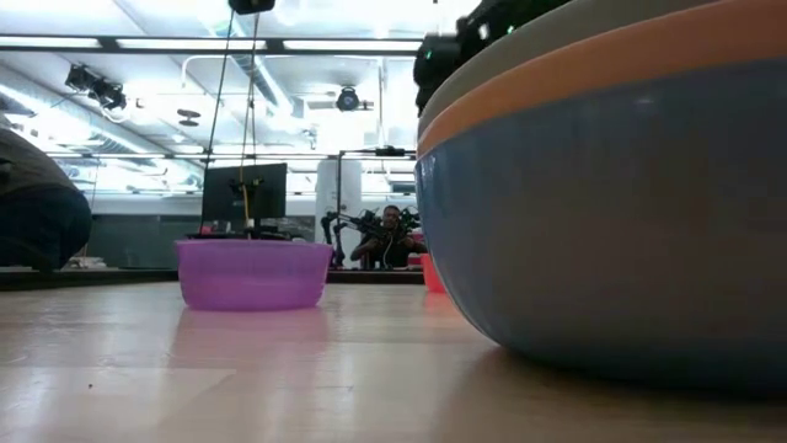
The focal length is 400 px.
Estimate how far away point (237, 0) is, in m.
0.486
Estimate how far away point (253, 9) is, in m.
0.514
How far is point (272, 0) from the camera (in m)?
0.528
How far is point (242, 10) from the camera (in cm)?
50.4
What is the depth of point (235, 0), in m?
0.489
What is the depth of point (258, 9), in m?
0.520
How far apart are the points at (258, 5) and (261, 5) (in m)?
0.007
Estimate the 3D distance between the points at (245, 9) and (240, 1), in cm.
2.0
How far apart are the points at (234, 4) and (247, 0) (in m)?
0.026
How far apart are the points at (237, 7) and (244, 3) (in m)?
0.026
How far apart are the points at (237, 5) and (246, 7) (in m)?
0.022
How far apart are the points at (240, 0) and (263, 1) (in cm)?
5.3
